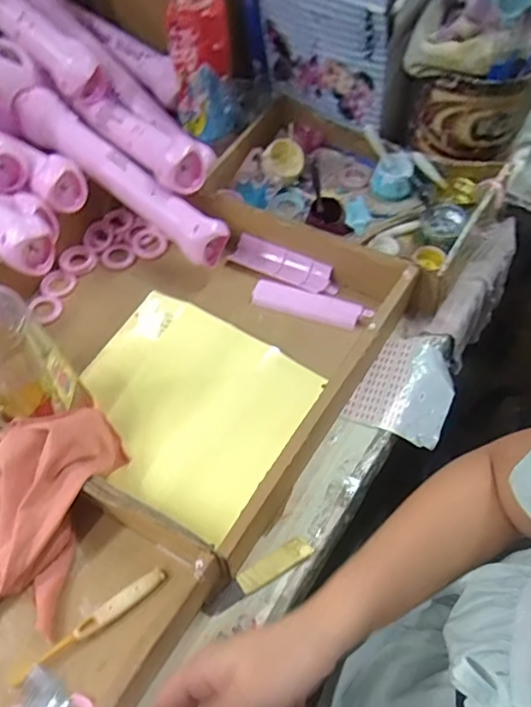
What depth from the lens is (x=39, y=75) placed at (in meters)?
0.67

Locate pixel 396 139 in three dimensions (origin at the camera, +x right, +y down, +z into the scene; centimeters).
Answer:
(15.2, -22.3, 72.0)

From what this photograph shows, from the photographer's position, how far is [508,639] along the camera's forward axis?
9.67 inches

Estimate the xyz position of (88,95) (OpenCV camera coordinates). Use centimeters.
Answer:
(-19.1, -25.2, 67.6)

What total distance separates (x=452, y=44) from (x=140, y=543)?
570 millimetres

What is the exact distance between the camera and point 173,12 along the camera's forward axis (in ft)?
2.05

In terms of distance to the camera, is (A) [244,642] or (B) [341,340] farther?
(B) [341,340]

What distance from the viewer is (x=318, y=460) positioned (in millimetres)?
484

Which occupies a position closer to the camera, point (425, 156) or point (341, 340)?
point (341, 340)

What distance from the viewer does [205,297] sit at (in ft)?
1.99

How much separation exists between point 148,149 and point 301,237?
0.18 metres

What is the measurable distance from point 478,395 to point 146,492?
2.400 feet

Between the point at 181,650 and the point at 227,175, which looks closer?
the point at 181,650

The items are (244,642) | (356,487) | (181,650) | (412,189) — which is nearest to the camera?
(244,642)

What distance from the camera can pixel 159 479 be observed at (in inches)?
17.97

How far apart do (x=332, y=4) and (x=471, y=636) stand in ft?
1.96

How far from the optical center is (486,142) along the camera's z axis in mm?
678

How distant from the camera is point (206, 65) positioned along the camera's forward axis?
0.65 m

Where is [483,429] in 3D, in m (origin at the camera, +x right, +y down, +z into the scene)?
(0.410, 0.163, 1.007)

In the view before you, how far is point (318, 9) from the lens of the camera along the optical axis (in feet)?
2.11

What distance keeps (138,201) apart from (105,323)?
0.13 m

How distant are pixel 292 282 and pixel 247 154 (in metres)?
0.18

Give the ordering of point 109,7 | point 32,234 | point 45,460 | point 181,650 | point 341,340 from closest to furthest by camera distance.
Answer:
point 181,650, point 45,460, point 32,234, point 341,340, point 109,7
